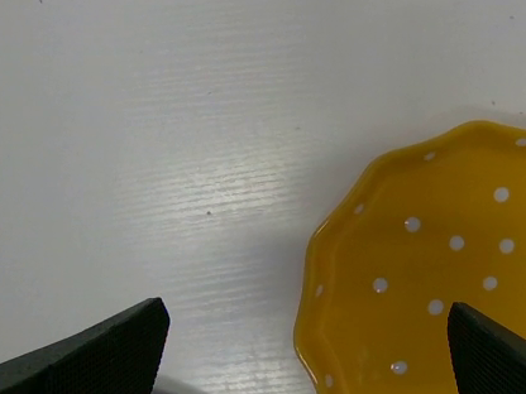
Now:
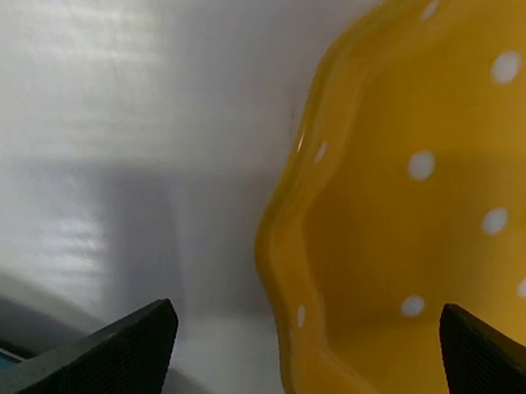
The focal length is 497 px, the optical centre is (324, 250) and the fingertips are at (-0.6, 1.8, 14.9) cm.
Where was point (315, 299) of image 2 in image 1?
[337, 371]
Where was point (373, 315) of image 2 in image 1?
[376, 376]
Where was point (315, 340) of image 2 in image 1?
out of view
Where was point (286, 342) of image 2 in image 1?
out of view
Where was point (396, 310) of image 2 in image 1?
[390, 371]
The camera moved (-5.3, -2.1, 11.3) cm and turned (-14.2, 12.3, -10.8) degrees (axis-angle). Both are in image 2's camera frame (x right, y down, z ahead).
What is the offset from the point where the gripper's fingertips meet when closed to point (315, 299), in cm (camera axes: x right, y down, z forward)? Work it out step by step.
In image 1: (337, 371)
Lens distortion: small
Corrected for the turn = (337, 371) rotated by (14.2, -12.3, 10.8) degrees = (219, 237)
Disparity in x = 219 − 315 = -96 px
Pixels from centre = 219 − 324 = -105 px
Depth = (focal length × move right − pixels from centre × move ahead) / disparity = (497 × (-5.3) − (-105) × 11.3) / (-96) = (-2634.1 − (-1186.5)) / (-96) = -1447.6 / (-96) = 15.1 cm
Right of the camera = (x − centre x) × depth / focal length = (315 − 324) × 15.1 / 497 = -0.3 cm
Down from the camera = (y − centre y) × depth / focal length = (299 − 250) × 15.1 / 497 = 1.5 cm
From the fingertips = (right, down, depth) − fingertips = (-0.3, 1.5, 15.1) − (-0.6, 1.8, 14.9) = (0.3, -0.3, 0.2) cm
If I closed now, would that point be between the fingertips? yes
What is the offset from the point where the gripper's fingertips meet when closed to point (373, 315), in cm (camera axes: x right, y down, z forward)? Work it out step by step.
In image 1: (376, 376)
Lens distortion: small
Corrected for the turn = (376, 376) rotated by (14.2, -12.3, 10.8) degrees = (257, 248)
Disparity in x = 257 − 373 = -116 px
Pixels from centre = 257 − 324 = -67 px
Depth = (focal length × move right − pixels from centre × move ahead) / disparity = (497 × (-5.3) − (-67) × 11.3) / (-116) = (-2634.1 − (-757.1)) / (-116) = -1877 / (-116) = 16.2 cm
Right of the camera = (x − centre x) × depth / focal length = (373 − 324) × 16.2 / 497 = 1.6 cm
Down from the camera = (y − centre y) × depth / focal length = (315 − 250) × 16.2 / 497 = 2.1 cm
From the fingertips = (right, down, depth) − fingertips = (1.6, 2.1, 16.2) − (-0.6, 1.8, 14.9) = (2.2, 0.3, 1.3) cm
If I closed now, would that point be between the fingertips? maybe
